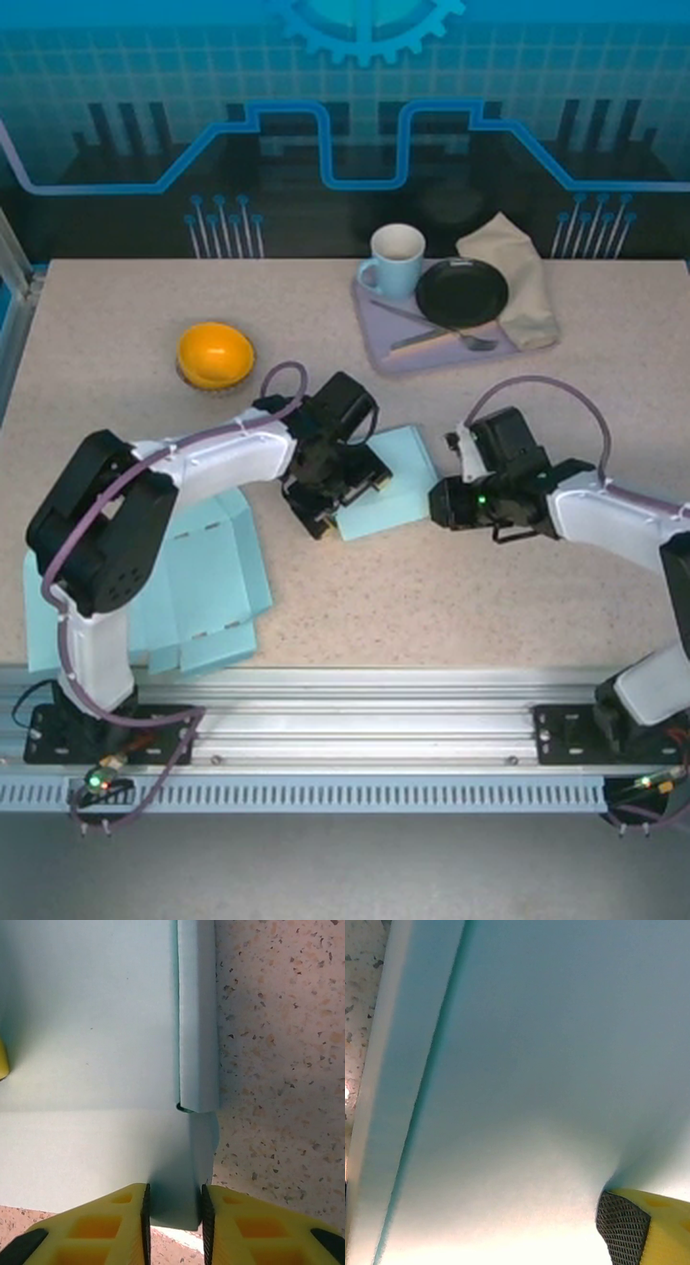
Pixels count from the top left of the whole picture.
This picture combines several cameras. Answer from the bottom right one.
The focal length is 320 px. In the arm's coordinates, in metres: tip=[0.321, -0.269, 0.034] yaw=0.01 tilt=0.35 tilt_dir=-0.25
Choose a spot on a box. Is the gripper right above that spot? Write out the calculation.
Box: at (536, 1051)
Where the gripper would land: (476, 1198)
Error right in the image ≈ 0.012 m
Error up in the image ≈ 0.048 m
Image right, in the arm's axes = (cos(yaw), sin(yaw)) = (cos(0.01), sin(0.01)) = (1.000, 0.010)
Image up, in the arm's axes = (-sin(yaw), cos(yaw)) = (-0.010, 1.000)
Move = error right * image right + error up * image up = 0.012 * (1.000, 0.010) + 0.048 * (-0.010, 1.000) = (0.012, 0.048) m
New position = tip + move = (0.321, -0.269) + (0.012, 0.048) = (0.333, -0.221) m
Distance to move = sqrt(0.012^2 + 0.048^2) = 0.049 m
Lined up (within 0.02 m)? 0.049 >= 0.02, so no
